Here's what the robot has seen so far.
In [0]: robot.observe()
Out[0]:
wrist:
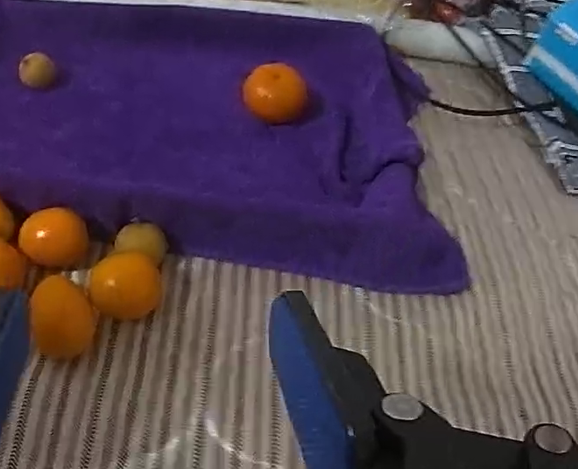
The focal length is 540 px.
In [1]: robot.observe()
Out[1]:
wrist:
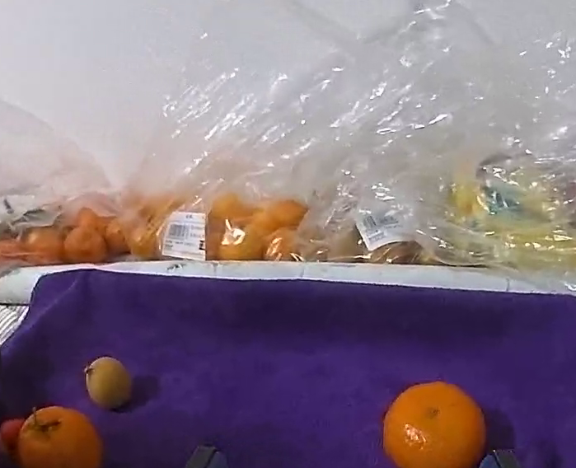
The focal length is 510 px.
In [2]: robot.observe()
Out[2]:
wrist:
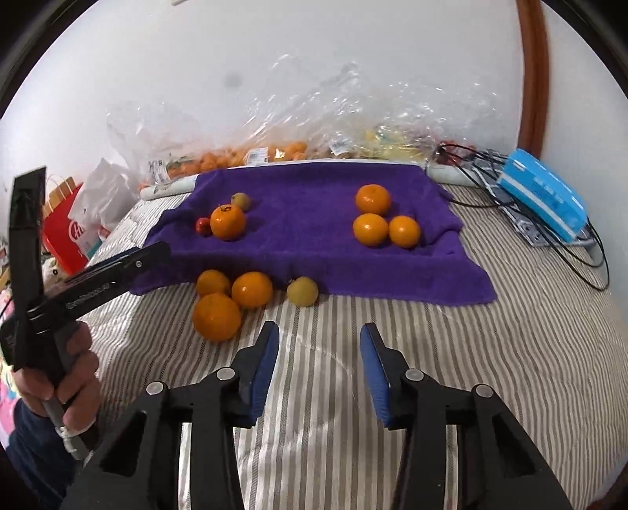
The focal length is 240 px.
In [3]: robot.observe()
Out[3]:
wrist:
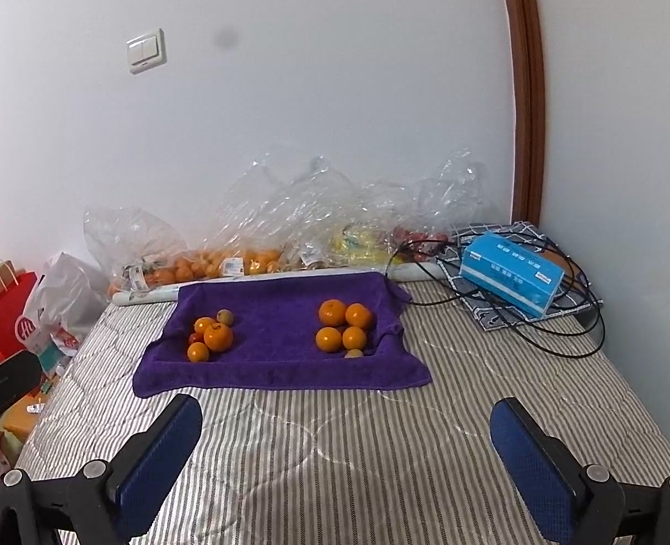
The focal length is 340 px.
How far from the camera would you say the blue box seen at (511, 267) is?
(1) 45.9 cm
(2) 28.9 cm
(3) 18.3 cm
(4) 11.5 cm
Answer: 1
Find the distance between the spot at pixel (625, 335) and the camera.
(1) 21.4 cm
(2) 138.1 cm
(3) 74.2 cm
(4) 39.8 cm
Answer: 4
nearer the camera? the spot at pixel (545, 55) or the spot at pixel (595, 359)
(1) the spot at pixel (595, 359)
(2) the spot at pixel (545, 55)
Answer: 1
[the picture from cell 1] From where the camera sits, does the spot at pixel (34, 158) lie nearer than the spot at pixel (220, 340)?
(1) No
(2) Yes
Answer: 1
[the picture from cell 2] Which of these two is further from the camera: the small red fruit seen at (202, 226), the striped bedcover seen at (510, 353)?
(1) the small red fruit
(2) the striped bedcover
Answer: 1
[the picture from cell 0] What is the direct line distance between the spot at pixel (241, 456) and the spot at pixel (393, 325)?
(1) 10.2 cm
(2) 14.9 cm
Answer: 1
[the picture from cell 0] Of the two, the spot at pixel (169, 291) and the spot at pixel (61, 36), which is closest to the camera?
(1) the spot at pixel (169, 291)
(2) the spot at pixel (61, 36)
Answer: 1
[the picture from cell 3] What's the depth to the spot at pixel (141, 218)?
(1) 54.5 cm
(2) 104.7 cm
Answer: 1
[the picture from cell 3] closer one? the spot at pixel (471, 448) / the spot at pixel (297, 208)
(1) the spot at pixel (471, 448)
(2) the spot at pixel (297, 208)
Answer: 1
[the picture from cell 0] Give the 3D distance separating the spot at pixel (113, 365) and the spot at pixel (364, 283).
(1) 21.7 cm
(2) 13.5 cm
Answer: 2
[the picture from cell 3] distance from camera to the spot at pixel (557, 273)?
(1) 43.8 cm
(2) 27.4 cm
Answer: 1
